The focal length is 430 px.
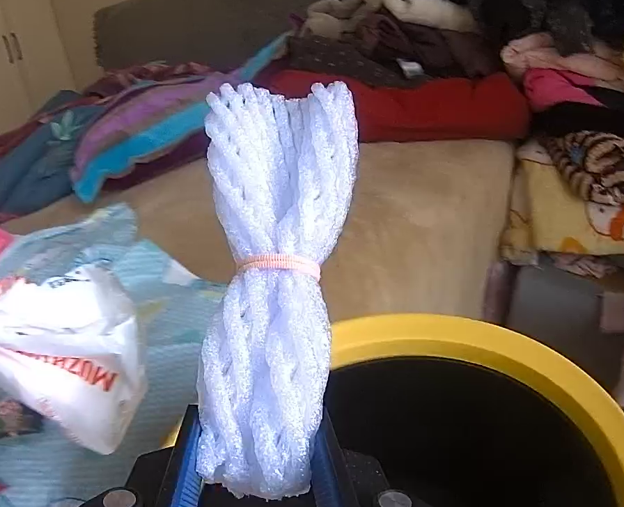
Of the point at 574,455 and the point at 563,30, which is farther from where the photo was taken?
the point at 563,30

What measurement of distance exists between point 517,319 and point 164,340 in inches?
23.98

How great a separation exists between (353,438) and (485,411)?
93 millimetres

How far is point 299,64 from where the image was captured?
77.9 cm

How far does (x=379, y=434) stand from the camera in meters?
0.28

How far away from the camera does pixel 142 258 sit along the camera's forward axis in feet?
1.29

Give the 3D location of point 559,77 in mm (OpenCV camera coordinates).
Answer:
(434, -317, 608)

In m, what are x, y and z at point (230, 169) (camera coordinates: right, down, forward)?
(-0.028, -0.030, 0.146)

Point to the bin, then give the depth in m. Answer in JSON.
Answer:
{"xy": [606, 428], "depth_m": 0.182}

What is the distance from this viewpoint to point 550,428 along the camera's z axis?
21.8 cm

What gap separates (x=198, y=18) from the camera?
1563 mm

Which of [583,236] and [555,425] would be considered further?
[583,236]

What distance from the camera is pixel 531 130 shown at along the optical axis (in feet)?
2.39

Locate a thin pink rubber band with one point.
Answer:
(278, 263)

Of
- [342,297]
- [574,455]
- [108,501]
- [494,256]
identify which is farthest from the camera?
[494,256]

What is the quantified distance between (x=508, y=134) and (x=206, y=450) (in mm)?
781

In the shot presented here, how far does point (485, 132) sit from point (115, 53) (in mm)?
1955

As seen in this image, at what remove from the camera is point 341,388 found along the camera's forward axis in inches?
10.28

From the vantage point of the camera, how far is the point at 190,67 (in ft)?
4.35
